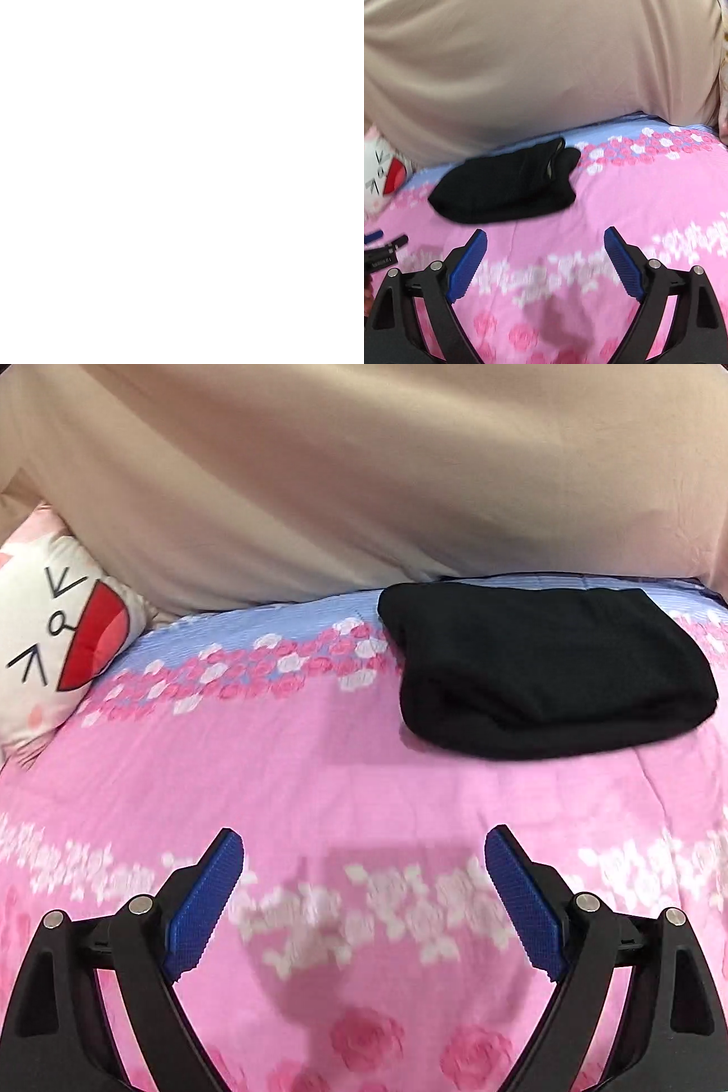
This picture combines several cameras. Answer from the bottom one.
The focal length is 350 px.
what depth is the black pants at pixel <548, 666> at
(Unit: centimeters) Round it. Tell me briefly. Close to 23 cm.
what depth is point <586, 919> at
(Unit: centimeters) Round it. Tell me briefly. Close to 6 cm.
what depth is point <171, 921> at
(Unit: centimeters) Round it. Tell me briefly. Close to 6 cm.
what depth is the beige curtain at pixel <364, 476> at
(Unit: centimeters) Round it. Tell me briefly. Close to 28 cm.
what depth is the pink floral bedspread at pixel <307, 768> at
(Unit: centimeters) Round it. Tell me briefly. Close to 26 cm.
